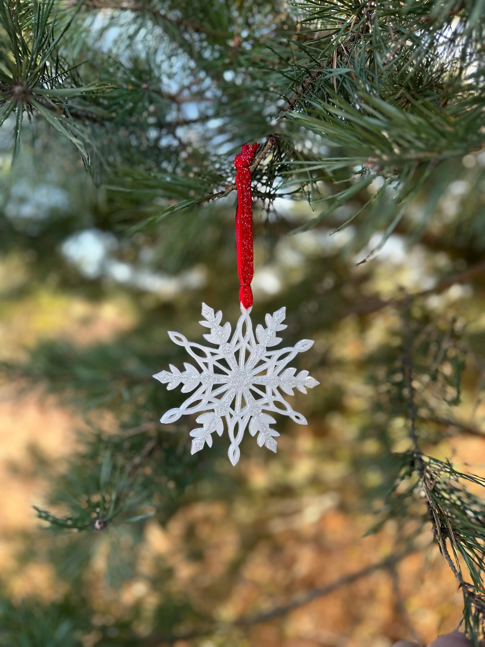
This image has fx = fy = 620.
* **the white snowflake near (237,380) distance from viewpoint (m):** 0.37
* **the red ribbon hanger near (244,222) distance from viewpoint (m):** 0.37
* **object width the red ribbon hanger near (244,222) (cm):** 1
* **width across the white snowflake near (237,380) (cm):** 10
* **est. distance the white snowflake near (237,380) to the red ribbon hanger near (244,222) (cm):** 9
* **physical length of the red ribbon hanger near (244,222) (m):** 0.10
